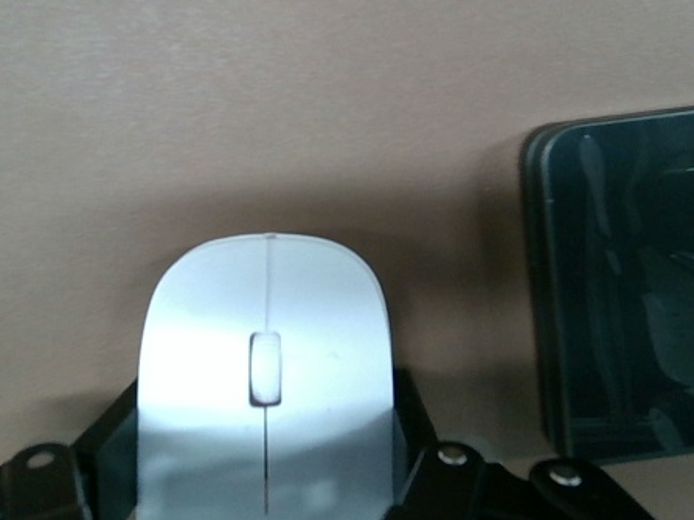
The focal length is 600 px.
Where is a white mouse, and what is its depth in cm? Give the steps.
Pixel: (266, 370)
Edge pixels: (138, 385), (392, 385)
Size in pixels = 392 − 138 = 254 px
True size ≈ 5.5 cm
Distance from the camera = focal length × true size ÷ size in pixels = 600 × 5.5 ÷ 254 = 13.0 cm
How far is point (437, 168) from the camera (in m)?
0.153
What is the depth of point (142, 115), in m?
0.149
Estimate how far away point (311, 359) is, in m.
0.130
